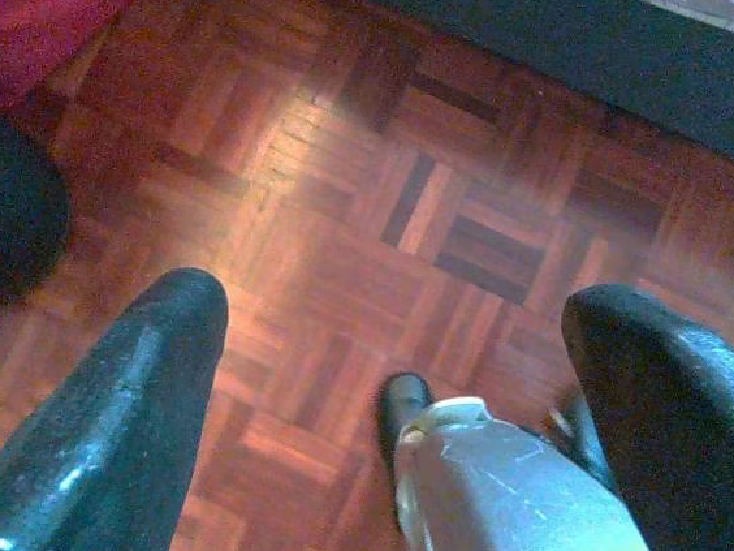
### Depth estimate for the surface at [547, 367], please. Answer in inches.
Roughly 26.5 in from the viewpoint.

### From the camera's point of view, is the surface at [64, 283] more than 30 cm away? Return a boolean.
true

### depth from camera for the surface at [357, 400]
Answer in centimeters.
Depth: 64.6 cm.

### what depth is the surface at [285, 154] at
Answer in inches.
That's 26.4 in.

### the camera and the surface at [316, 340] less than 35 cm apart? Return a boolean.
false

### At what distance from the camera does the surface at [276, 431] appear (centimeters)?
Close to 63.3 cm.

